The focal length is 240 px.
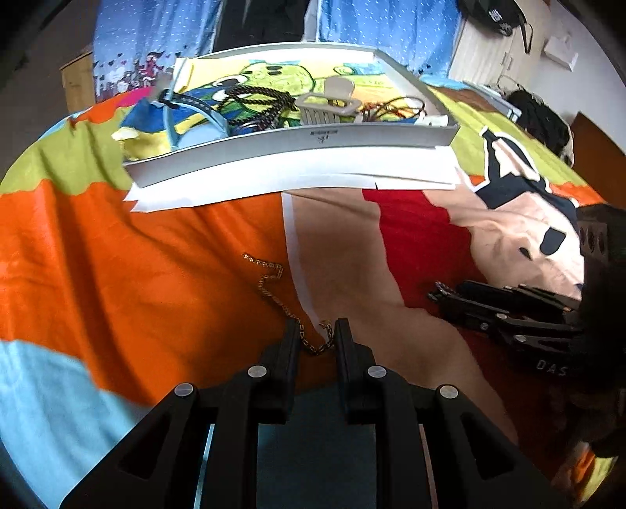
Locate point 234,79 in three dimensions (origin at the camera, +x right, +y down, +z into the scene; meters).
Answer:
(-0.112, -0.261, 0.252)

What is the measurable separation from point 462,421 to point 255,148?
8.52 inches

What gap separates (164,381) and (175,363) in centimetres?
1.3

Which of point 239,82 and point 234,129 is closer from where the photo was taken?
point 234,129

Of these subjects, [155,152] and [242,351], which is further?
[155,152]

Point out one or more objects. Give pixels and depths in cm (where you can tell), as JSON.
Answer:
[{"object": "white tray", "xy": [352, 136], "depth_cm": 19.3}, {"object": "bedspread", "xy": [157, 250], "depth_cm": 13.5}, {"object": "gold chain", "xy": [278, 302]}]

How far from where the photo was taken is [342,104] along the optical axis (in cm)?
19.9

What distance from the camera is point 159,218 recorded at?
0.158 m

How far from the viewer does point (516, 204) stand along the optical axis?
0.921 feet

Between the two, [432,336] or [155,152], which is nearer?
[432,336]

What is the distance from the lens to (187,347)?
4.16 inches

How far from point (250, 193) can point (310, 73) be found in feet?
0.770

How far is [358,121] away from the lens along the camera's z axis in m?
0.190

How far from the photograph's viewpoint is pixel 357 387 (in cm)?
7.4

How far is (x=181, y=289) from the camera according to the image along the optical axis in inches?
4.92

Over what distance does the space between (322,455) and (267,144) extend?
21.5 centimetres

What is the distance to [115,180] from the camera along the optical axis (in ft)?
0.563

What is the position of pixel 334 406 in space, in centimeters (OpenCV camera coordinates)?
(1.0, 6.8, 10.1)
